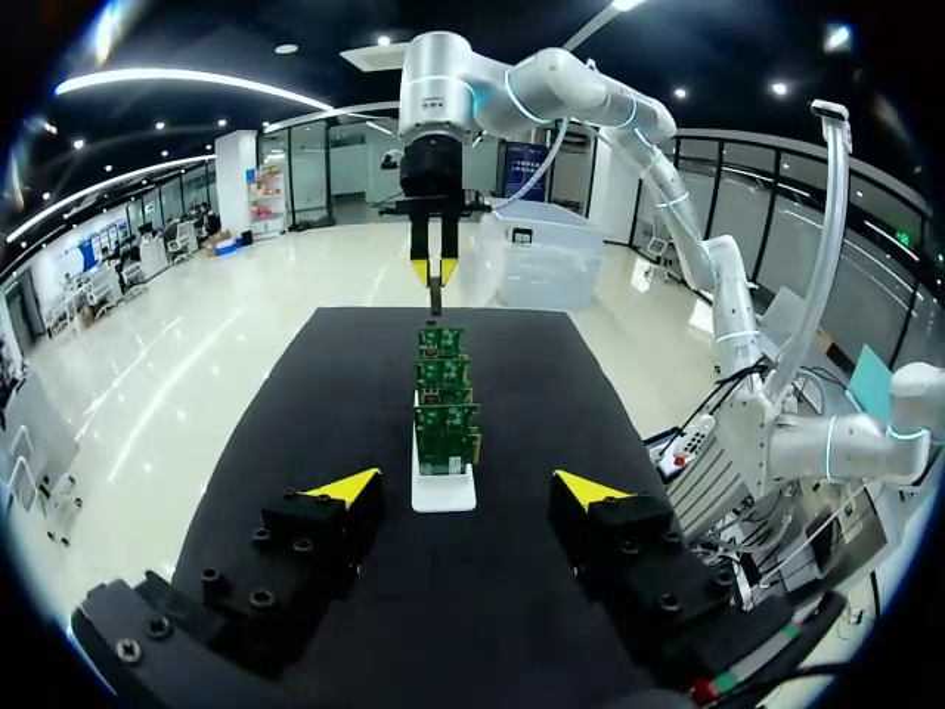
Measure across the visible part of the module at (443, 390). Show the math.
Physical span ≈ 19.3 cm
Opposite edges: (437, 327), (452, 474)
Span in the image = √((452 - 437)² + (474 - 327)²) = 148 px
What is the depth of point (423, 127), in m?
0.292
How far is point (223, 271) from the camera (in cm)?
333.3
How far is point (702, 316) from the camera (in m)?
2.964
